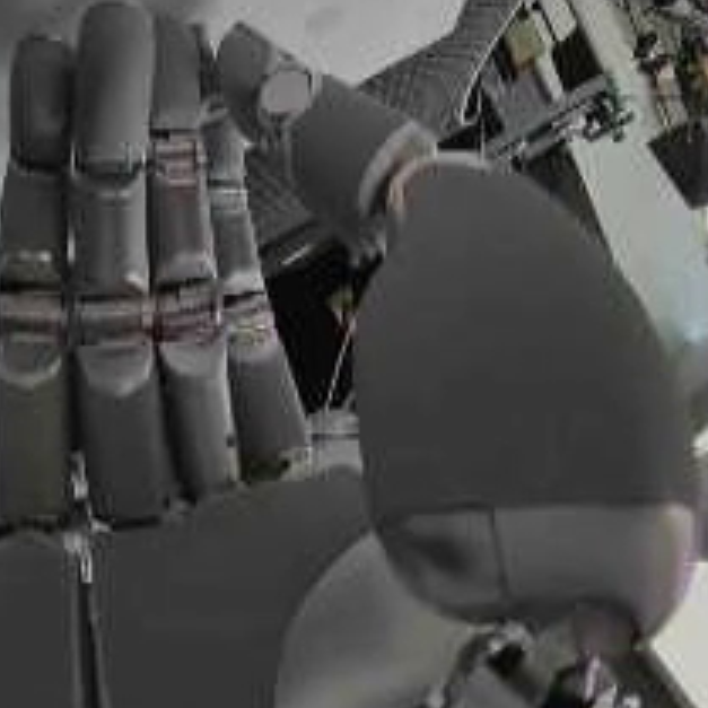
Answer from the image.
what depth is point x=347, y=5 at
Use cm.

about 14.1 centimetres

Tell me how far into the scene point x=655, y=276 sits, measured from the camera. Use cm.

about 319.0 centimetres

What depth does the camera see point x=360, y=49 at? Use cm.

about 18.7 centimetres

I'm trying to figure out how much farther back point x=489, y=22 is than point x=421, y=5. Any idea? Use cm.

about 8.8 centimetres

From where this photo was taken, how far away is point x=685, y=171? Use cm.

about 247.5 centimetres

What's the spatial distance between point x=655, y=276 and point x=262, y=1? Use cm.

about 393.7 centimetres

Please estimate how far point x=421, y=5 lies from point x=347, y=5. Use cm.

about 5.5 centimetres

